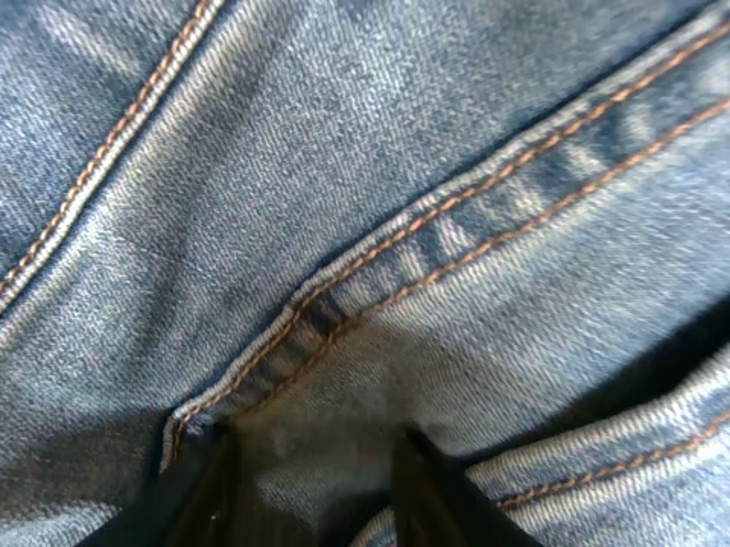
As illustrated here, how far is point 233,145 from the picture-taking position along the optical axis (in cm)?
8.0

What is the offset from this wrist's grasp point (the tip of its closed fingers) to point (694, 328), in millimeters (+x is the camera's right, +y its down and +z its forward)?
(70, -24, 1)

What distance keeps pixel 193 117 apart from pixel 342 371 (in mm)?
49

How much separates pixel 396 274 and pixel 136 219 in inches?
1.76

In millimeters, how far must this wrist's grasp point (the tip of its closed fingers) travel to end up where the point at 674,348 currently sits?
69

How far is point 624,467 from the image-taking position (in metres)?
0.093

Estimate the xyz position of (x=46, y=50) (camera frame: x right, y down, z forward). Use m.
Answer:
(-0.050, -0.035, 0.073)

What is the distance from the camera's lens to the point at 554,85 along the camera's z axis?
85 mm

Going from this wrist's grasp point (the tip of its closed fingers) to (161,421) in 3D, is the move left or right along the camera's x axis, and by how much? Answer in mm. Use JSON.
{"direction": "left", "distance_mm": 28}

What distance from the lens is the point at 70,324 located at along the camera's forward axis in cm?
7.9

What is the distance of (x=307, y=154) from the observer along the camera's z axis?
0.269ft

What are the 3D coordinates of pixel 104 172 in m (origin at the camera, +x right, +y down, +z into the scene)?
(-0.042, -0.016, 0.076)

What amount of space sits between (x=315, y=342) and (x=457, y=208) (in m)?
0.033

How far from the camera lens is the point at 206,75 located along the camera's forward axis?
76mm

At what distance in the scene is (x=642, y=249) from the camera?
91 millimetres

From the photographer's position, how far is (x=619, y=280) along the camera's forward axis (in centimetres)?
9.2

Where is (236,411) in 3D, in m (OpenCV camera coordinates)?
(-0.023, 0.024, 0.085)

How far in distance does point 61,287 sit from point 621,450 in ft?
0.335

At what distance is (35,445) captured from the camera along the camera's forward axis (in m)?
0.084

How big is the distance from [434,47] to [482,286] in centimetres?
4.0
